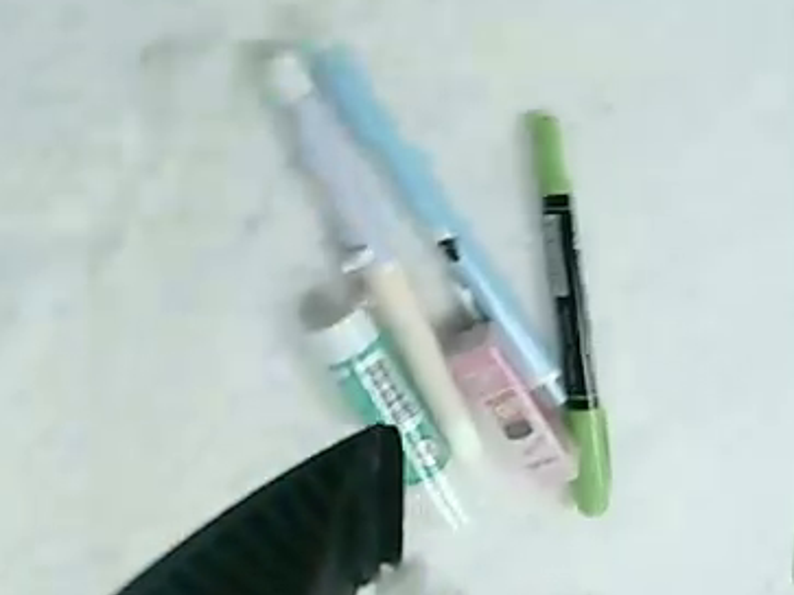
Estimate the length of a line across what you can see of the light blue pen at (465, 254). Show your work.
True size: about 14.5 cm
Opposite edges: (318, 47), (565, 394)
Size in the image = sqrt((565 - 318)^2 + (394 - 47)^2) = 426 px
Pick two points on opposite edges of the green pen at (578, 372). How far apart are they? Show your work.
True size: about 14.4 cm
Opposite edges: (547, 115), (596, 514)
Size in the image = sqrt((596 - 547)^2 + (514 - 115)^2) = 402 px
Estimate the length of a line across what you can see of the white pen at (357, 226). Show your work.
True size: about 14.3 cm
Opposite edges: (281, 54), (460, 456)
Size in the image = sqrt((460 - 281)^2 + (456 - 54)^2) = 440 px
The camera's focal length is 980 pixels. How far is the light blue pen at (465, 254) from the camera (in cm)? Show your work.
Depth = focal length * true size / size in the image = 980 * 14.5 / 426 = 33.4 cm
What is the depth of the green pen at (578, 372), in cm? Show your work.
Depth = focal length * true size / size in the image = 980 * 14.4 / 402 = 35.1 cm
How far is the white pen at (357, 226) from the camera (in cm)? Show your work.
Depth = focal length * true size / size in the image = 980 * 14.3 / 440 = 31.9 cm
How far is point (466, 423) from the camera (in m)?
0.34
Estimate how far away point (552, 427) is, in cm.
35.0
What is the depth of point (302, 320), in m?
0.31
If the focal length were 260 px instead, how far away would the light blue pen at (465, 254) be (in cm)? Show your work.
Depth = focal length * true size / size in the image = 260 * 14.5 / 426 = 8.8 cm
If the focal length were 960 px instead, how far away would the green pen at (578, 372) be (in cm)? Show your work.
Depth = focal length * true size / size in the image = 960 * 14.4 / 402 = 34.4 cm
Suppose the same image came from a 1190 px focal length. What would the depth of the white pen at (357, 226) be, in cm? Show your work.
Depth = focal length * true size / size in the image = 1190 * 14.3 / 440 = 38.7 cm
